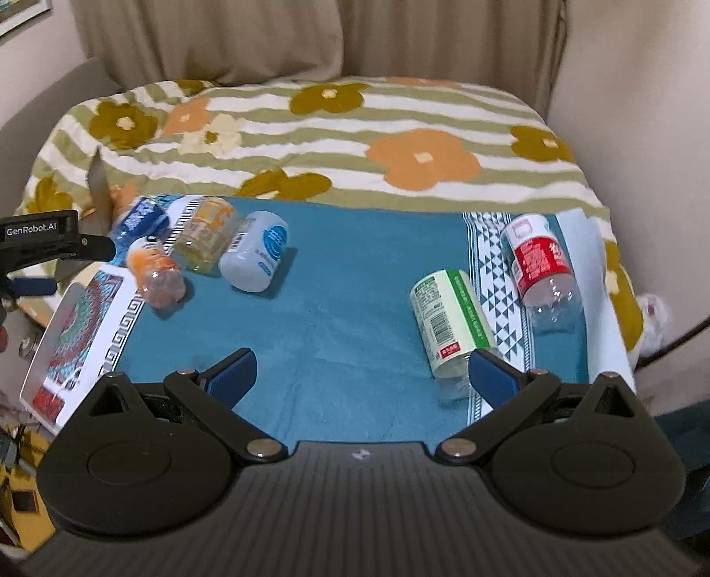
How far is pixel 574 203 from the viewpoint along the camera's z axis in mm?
621

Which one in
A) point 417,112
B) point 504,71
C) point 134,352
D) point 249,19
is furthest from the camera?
point 504,71

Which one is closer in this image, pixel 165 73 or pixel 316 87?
pixel 316 87

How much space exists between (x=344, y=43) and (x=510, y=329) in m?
1.285

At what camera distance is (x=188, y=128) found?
3.310ft

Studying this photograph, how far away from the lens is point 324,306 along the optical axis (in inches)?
13.61

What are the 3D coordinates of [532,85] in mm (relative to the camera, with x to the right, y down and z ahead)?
(751, -809, 1116)

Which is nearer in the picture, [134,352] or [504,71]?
[134,352]

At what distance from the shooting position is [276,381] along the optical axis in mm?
297

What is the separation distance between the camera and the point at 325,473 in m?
0.050

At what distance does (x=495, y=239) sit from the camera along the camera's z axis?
390mm

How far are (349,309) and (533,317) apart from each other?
197 mm

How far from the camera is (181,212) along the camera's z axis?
451 millimetres

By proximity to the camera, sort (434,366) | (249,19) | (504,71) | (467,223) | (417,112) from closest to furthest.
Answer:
1. (434,366)
2. (467,223)
3. (417,112)
4. (249,19)
5. (504,71)

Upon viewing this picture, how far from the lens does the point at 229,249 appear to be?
32.4cm

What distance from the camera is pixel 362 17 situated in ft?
3.388

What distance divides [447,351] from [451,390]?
0.050m

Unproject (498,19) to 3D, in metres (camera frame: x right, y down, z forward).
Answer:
(0.561, -1.024, 0.950)

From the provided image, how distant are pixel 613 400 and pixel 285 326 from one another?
11.96 inches

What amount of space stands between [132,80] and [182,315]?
5.344 ft

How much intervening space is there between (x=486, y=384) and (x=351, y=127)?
2.998 feet

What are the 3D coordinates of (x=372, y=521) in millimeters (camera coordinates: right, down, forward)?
(2, 37, 39)

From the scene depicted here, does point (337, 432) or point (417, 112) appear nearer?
point (337, 432)
